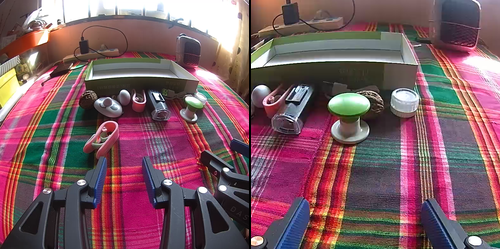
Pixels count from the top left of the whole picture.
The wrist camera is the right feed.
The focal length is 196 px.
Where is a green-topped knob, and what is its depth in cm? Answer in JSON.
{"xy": [349, 116], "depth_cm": 14.3}
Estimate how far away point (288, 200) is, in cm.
12.7
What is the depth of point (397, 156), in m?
0.154
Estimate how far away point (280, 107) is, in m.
0.183
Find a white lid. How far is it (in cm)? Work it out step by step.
Pixel: (404, 101)
Endpoints: (390, 102), (418, 104)
Apparent size = √((418 − 390)² + (104 − 102)²) = 28 px
Actual size ≈ 2.7 cm
Distance = focal length × actual size / apparent size = 196 × 2.7 / 28 = 18.9 cm
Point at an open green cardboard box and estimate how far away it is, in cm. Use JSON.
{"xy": [320, 75], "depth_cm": 20.8}
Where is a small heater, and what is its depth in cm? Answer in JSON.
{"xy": [455, 22], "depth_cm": 30.0}
